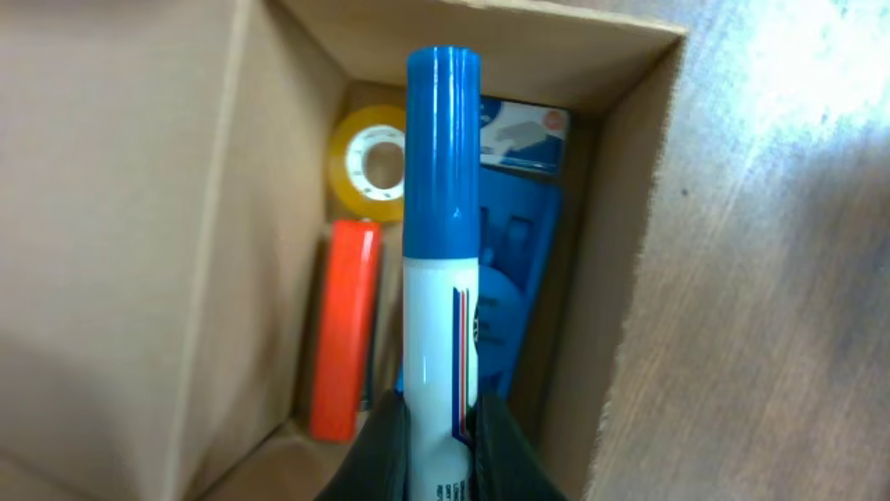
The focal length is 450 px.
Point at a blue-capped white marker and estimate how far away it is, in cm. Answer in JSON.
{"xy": [440, 238], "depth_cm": 8.0}
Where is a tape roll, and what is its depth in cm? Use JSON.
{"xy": [371, 127], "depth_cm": 22.1}
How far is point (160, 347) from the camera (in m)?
0.151
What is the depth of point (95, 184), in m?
0.160
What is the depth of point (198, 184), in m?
0.146
